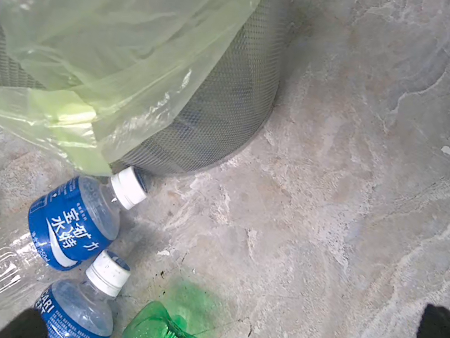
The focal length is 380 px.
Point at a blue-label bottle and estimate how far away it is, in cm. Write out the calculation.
Position in the image: (74, 221)
Edge pixels: (30, 207), (69, 270)
Apparent size = √((69 - 30)² + (270 - 207)²) = 74 px
Physical size ≈ 5.8 cm
Depth = focal length × physical size / apparent size = 380 × 5.8 / 74 = 29.8 cm
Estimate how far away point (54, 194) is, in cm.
31.2
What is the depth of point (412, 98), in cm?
36.6
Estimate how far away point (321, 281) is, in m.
0.319
